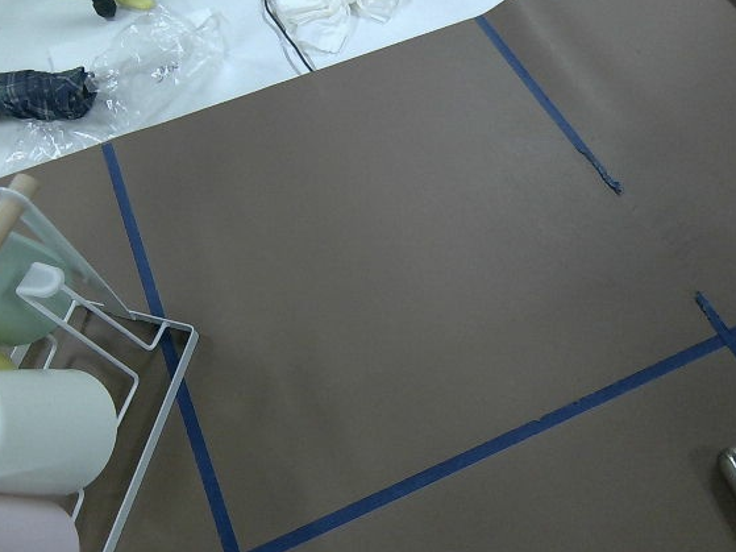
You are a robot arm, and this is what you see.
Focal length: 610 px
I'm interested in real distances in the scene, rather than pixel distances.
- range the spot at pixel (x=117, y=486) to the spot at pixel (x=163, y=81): 19.4 inches
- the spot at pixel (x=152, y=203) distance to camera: 21.5 inches
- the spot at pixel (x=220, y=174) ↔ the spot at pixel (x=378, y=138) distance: 5.9 inches
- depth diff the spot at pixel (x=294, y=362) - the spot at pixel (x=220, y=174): -3.3 inches
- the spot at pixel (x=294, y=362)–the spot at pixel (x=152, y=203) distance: 8.0 inches
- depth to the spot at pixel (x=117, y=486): 17.0 inches
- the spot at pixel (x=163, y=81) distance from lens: 28.9 inches
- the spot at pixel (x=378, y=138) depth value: 22.7 inches
